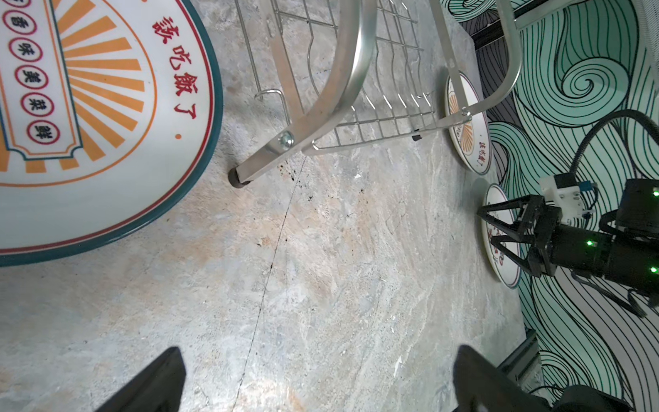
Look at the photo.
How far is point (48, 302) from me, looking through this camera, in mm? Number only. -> 138
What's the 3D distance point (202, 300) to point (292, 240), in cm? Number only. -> 8.5
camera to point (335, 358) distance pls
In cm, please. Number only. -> 26.3
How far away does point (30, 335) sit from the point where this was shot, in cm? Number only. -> 13.2
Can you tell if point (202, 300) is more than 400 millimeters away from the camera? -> Nope.
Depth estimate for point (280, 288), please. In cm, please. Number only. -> 23.3
